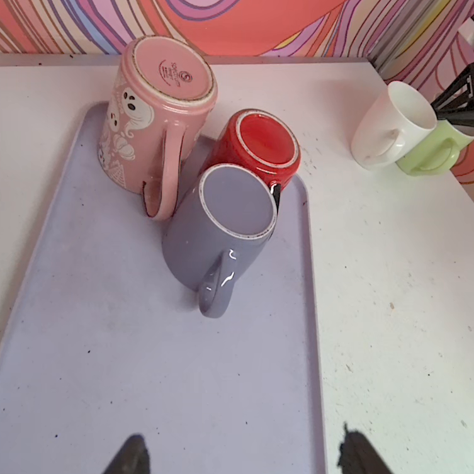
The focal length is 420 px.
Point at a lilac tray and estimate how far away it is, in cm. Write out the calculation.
Position in the image: (136, 372)
Opposite edges: (5, 329), (323, 440)
Span in the image = sqrt((323 - 5)^2 + (440 - 329)^2) = 337 px
Real span: about 27.7 cm
Distance from the camera = focal length * real span / span in the image = 420 * 27.7 / 337 = 34.5 cm
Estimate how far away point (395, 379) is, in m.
0.45
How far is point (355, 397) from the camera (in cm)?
41.9
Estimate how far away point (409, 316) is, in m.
0.51
